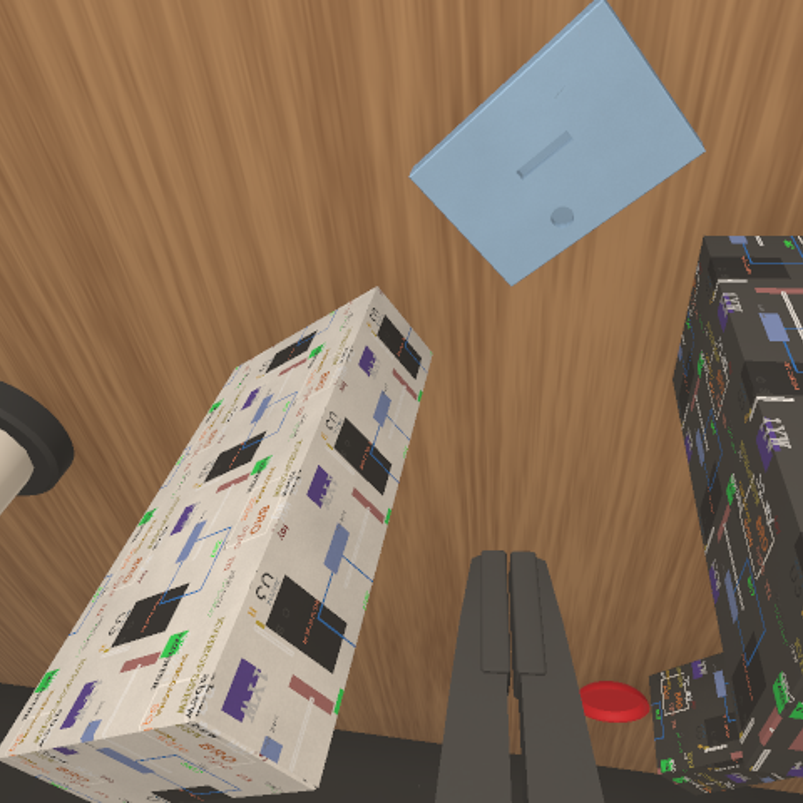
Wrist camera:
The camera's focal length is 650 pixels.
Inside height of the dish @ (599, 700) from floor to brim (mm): 7 millimetres
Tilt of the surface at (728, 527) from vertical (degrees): 0°
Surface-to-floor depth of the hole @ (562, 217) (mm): 4 millimetres
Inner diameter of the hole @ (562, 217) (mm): 9 millimetres
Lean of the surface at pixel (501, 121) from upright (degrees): 90°
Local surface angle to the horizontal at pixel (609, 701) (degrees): 0°
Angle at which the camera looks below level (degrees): 47°
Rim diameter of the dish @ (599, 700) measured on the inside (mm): 53 millimetres
